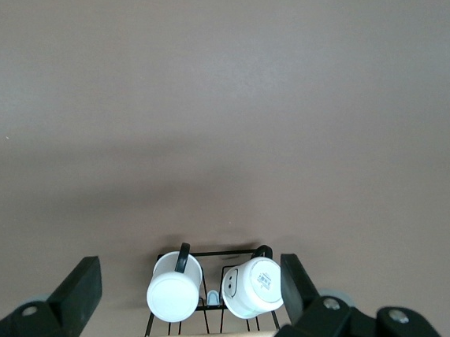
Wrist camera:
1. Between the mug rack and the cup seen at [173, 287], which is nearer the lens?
cup
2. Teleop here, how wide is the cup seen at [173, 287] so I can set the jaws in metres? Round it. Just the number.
0.08
